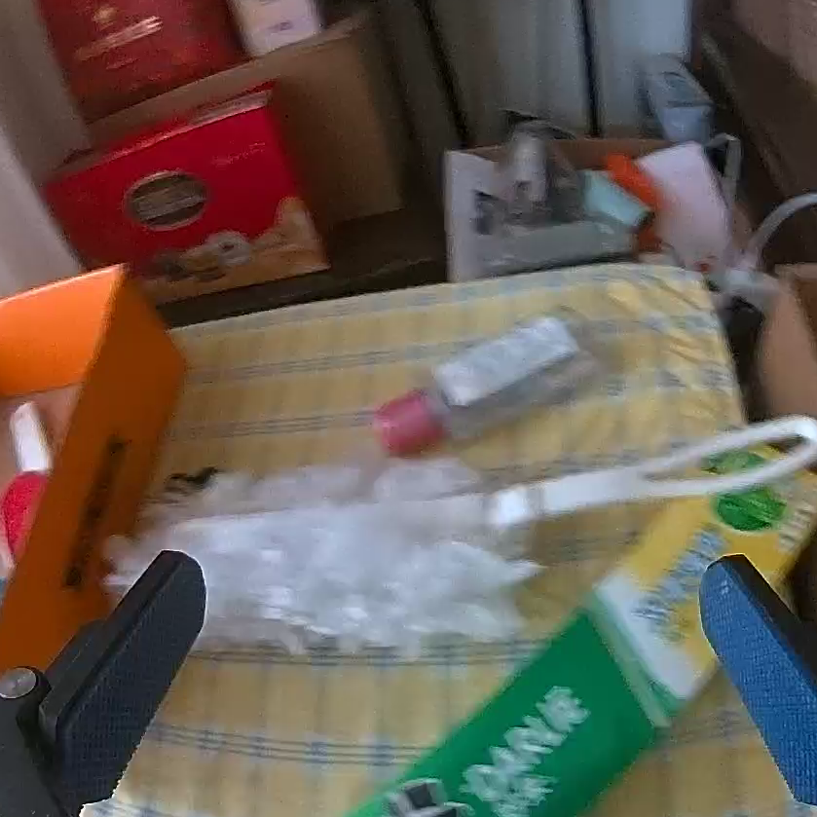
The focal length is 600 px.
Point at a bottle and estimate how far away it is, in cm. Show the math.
Position in the image: (535, 365)
Edge pixels: (375, 432), (587, 341)
Apparent span = √((587 - 375)² + (432 - 341)²) = 231 px
Real span ≈ 12.1 cm
Depth = focal length × real span / apparent span = 600 × 12.1 / 231 = 31.4 cm
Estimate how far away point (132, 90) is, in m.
0.60
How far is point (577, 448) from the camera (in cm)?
30.5
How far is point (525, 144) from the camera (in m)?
0.70
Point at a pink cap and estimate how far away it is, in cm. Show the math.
Position in the image: (405, 423)
Edge pixels: (378, 440), (435, 411)
Apparent span = √((435 - 378)² + (440 - 411)²) = 64 px
Real span ≈ 3.3 cm
Depth = focal length × real span / apparent span = 600 × 3.3 / 64 = 30.9 cm
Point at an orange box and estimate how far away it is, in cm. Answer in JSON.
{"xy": [107, 409], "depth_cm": 29.6}
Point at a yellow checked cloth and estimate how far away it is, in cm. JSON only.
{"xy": [259, 748], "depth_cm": 22.8}
